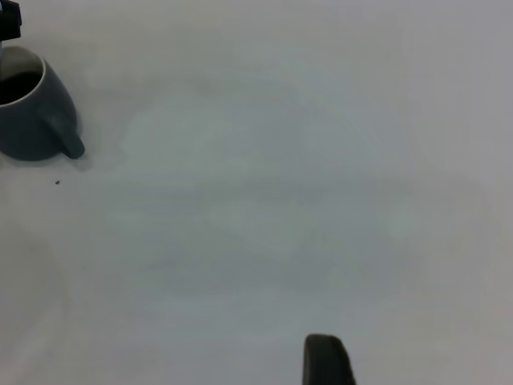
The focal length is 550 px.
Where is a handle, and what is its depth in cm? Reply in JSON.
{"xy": [72, 146], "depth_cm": 57.9}
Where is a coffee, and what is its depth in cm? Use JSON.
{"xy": [15, 87], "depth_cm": 61.1}
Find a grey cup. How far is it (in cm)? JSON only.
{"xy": [32, 128], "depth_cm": 56.1}
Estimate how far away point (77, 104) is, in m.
0.637
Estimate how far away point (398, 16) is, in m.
0.675
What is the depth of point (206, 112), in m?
0.621
